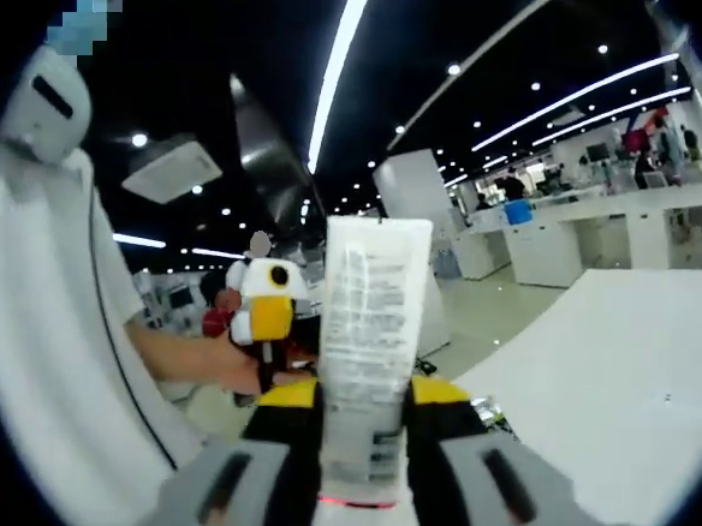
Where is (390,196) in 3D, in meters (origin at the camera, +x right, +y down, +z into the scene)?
(0.629, -1.093, 3.981)

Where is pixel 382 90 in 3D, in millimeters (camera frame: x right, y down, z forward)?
(358, -2126, 2551)

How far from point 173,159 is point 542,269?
4006 millimetres

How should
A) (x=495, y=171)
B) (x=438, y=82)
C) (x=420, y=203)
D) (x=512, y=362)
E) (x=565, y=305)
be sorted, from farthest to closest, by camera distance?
(x=495, y=171)
(x=420, y=203)
(x=438, y=82)
(x=565, y=305)
(x=512, y=362)

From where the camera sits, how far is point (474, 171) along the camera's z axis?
4.860 meters

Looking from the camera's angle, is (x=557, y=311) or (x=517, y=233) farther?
(x=517, y=233)

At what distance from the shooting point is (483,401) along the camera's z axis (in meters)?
0.383

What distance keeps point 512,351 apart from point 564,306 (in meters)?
0.255

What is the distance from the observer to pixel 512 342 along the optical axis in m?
0.521

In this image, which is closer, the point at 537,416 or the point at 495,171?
the point at 537,416

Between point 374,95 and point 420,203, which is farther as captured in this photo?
point 420,203

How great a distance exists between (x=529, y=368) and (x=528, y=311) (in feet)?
6.037

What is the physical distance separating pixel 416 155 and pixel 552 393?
4198mm

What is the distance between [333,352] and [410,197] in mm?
3994

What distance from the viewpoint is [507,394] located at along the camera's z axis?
0.369 metres

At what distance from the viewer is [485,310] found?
7.204ft

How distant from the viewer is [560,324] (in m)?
0.475

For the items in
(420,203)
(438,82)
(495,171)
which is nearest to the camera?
(438,82)

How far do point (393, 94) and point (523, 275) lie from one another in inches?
106.74

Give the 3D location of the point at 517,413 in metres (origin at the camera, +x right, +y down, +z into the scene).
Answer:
(0.290, 0.267, 0.312)

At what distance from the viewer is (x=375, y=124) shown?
330.0cm

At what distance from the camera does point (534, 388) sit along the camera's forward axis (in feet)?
1.129

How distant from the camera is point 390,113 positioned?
10.216ft
